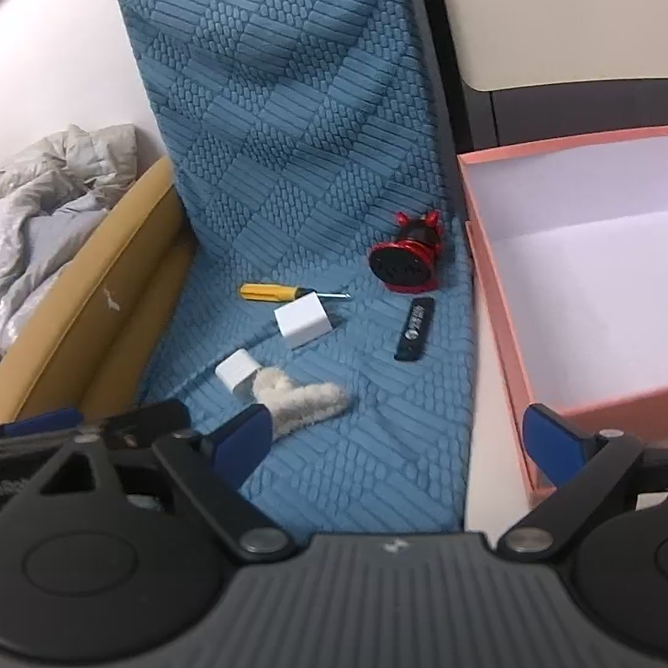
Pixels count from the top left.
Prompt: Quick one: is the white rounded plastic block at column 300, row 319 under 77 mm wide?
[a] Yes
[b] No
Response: a

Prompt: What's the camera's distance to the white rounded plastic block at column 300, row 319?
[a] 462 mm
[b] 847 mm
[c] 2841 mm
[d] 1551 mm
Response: a

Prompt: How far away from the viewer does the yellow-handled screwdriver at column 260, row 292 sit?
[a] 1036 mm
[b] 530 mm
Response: b

